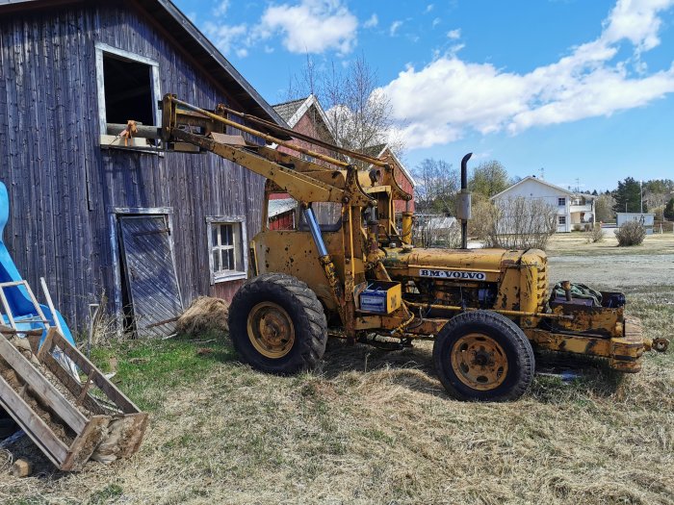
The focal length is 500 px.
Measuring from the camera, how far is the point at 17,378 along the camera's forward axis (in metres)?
4.09

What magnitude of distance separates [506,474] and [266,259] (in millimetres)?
3925

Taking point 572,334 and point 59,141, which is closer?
point 572,334

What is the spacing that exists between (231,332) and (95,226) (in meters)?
3.05

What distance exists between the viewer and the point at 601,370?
5191mm

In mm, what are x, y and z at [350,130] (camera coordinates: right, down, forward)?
(553, -4841, 19906)

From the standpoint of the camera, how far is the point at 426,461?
12.5 ft

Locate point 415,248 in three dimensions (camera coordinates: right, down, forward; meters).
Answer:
(0.97, -0.05, 6.22)

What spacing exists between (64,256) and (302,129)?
497 inches

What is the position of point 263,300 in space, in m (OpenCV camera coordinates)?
(-0.87, 0.57, 5.94)

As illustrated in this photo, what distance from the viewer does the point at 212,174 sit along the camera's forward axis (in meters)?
9.70

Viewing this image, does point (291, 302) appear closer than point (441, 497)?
No

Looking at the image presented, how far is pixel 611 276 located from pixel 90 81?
1399 cm

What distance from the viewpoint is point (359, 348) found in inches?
269

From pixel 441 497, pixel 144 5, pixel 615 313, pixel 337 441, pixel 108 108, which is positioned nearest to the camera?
pixel 441 497

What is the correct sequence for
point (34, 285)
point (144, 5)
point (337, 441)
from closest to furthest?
point (337, 441)
point (34, 285)
point (144, 5)

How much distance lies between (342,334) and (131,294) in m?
3.80

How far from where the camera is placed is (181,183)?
357 inches

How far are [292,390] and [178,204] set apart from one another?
499 cm

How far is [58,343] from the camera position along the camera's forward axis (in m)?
4.51

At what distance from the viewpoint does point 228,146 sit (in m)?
6.32

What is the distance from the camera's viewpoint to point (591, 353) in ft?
15.9

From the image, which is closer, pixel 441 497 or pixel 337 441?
pixel 441 497
